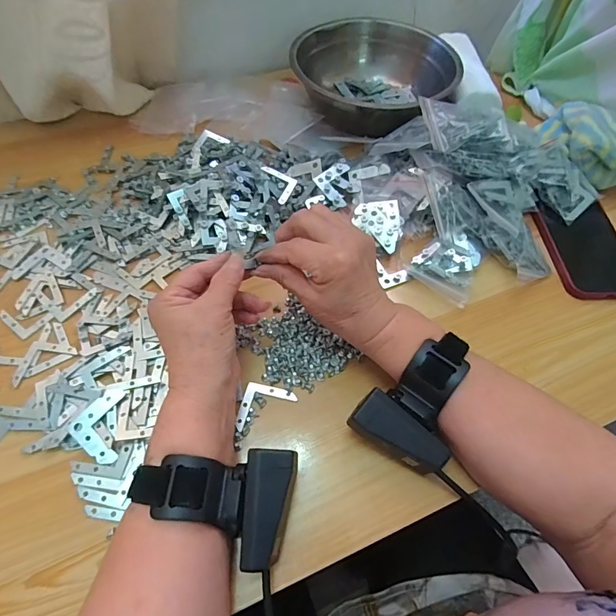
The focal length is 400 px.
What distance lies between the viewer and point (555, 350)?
0.361 meters

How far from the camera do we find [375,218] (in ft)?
1.376

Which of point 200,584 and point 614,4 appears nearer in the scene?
point 200,584

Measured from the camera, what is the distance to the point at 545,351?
36.1 cm

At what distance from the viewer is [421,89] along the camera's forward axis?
555mm

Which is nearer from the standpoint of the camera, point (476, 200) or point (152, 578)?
point (152, 578)

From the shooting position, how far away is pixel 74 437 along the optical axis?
304mm

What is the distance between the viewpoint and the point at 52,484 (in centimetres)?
29.3

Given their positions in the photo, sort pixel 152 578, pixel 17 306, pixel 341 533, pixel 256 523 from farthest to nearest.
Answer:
pixel 17 306, pixel 341 533, pixel 256 523, pixel 152 578

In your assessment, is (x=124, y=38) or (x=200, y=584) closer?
(x=200, y=584)

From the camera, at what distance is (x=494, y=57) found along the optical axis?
2.033ft

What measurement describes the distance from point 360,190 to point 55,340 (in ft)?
1.123

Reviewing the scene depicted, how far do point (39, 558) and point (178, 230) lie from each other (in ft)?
0.976

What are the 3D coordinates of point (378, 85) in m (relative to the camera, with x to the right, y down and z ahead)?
(0.103, -0.327, 0.585)

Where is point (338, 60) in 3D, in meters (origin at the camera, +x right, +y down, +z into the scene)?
(0.045, -0.358, 0.573)

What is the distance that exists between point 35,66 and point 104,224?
201mm

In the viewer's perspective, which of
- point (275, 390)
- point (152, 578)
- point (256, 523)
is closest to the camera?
point (152, 578)

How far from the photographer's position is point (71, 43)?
1.342 ft

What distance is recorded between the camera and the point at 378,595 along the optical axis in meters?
0.423

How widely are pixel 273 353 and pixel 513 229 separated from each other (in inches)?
10.73

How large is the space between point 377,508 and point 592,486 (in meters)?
0.137

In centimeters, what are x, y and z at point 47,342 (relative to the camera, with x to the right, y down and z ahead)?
(-23.2, 3.1, 35.4)

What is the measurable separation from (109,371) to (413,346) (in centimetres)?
24.9
